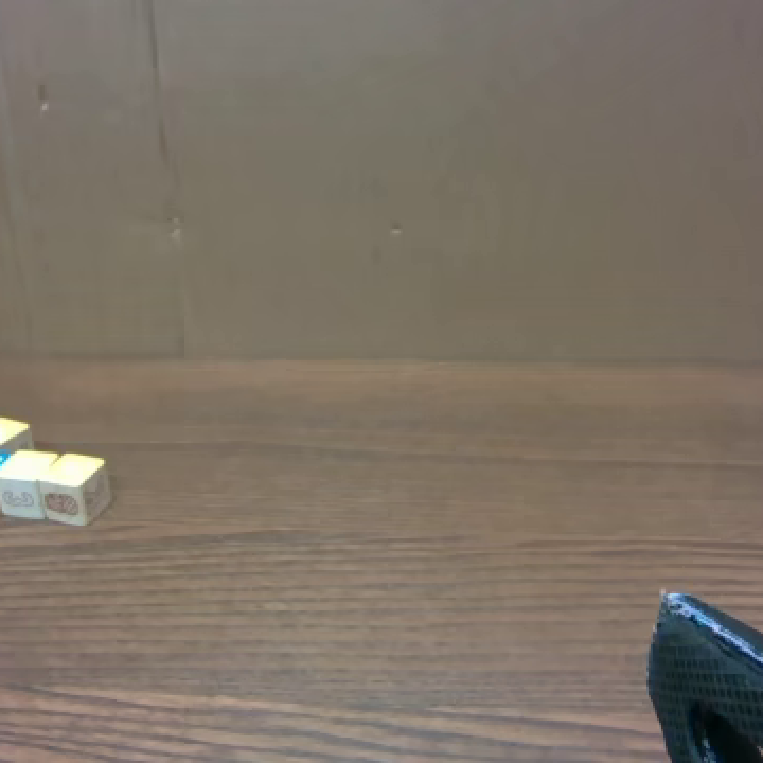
Looking at the picture, what's the actual width of the pale yellow wooden cube at (77, 494), in centimetres?
4.0cm

